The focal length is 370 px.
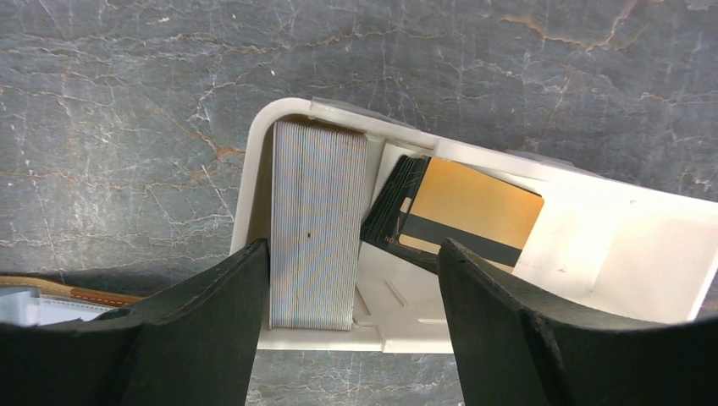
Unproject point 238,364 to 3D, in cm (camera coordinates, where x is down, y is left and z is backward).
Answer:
(4.7, 3.5, -10.7)

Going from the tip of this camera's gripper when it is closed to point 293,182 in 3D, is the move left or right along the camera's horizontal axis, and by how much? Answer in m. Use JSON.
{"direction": "left", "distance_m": 0.023}

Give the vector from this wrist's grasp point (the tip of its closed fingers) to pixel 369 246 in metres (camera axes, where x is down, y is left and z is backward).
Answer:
(0.008, -0.009, -0.063)

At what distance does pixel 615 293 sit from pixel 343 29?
10.19 inches

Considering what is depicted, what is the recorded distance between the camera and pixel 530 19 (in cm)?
20.9

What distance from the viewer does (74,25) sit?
0.498ft

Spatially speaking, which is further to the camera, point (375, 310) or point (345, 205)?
point (375, 310)

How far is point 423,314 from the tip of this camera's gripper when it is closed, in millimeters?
69

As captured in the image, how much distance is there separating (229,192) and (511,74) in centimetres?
17.4

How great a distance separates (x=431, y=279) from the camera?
0.752ft

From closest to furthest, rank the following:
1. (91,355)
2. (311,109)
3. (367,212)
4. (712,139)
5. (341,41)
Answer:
(91,355), (311,109), (341,41), (367,212), (712,139)

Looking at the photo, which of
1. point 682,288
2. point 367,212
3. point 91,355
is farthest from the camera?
point 682,288

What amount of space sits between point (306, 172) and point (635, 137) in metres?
0.24

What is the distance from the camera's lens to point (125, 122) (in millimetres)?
166

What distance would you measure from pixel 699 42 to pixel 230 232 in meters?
0.33

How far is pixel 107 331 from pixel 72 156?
0.481ft

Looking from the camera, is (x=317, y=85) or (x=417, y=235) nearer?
(x=317, y=85)

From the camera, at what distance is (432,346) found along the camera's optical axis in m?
0.17

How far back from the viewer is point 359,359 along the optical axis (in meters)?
0.23

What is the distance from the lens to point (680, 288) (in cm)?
23.2

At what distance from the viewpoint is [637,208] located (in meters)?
0.26

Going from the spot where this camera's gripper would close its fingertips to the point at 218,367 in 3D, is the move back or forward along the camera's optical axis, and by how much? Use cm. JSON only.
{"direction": "back", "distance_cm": 5.7}

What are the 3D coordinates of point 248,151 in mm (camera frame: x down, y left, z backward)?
(-19, 39, -130)

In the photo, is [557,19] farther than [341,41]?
Yes

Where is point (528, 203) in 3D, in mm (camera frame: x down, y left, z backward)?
(-1, -106, -225)

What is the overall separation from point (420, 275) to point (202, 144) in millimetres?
144

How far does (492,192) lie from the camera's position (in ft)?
0.71
